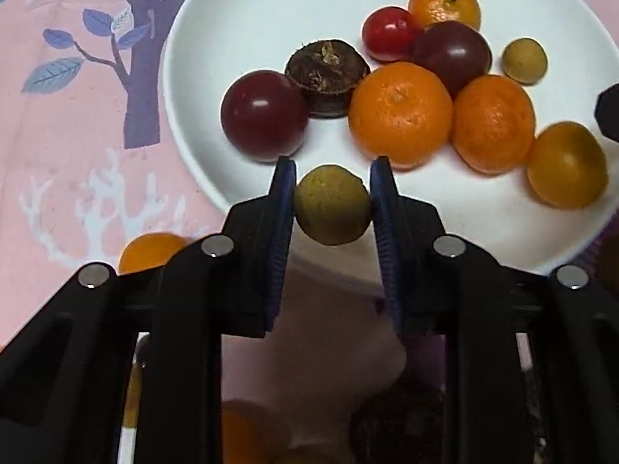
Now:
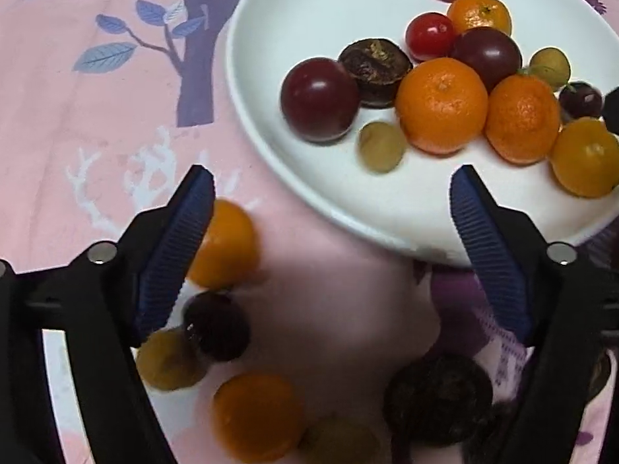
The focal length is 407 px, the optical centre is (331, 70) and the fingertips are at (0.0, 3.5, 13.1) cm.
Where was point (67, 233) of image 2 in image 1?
[26, 268]
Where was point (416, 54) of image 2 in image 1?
[374, 54]
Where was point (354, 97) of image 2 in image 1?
[301, 111]
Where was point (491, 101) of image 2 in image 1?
[457, 107]
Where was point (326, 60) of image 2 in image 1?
[269, 72]
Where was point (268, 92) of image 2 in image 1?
[210, 109]
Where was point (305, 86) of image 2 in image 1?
[245, 104]
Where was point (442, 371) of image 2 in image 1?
[408, 405]
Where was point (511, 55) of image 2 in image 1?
[478, 52]
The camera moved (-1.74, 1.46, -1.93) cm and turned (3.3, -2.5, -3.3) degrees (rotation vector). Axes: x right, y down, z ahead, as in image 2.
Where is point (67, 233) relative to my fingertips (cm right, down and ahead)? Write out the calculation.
In image 1: (26, 268)
Lens distortion: too large to triangulate
Depth by eye ≈ 15.9 cm
Right of the camera ≈ -13.1 cm
Down from the camera ≈ 8.1 cm
From the fingertips = (right, down, depth) − fingertips = (-13.1, 8.1, 15.9) − (0.0, 3.5, 13.1) = (-13.1, 4.6, 2.8) cm
If I closed now, would that point be between the fingertips? no
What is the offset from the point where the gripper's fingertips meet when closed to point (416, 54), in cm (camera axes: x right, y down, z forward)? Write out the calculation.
In image 1: (374, 54)
Lens distortion: small
Corrected for the turn = (374, 54) rotated by (-3.3, 2.5, 3.3) degrees = (392, 80)
Parallax in y = 80 − 54 = 26 px
Pixels from centre = 80 − 70 = 10 px
Depth = (focal length × move down − pixels from centre × move ahead) ÷ parallax = (407 × 1.46 − 10 × (-1.93)) ÷ 26 = (594.22 − (-19.3)) ÷ 26 = 613.52 ÷ 26 = 23.6 cm
Right of the camera = (x − centre x) × depth ÷ focal length = (416 − 331) × 23.6 ÷ 407 = 4.9 cm
Down from the camera = (y − centre y) × depth ÷ focal length = (54 − 70) × 23.6 ÷ 407 = -0.9 cm
From the fingertips = (right, down, depth) − fingertips = (4.9, -0.9, 23.6) − (0.0, 3.5, 13.1) = (4.9, -4.4, 10.5) cm
If I closed now, would that point be between the fingertips? no
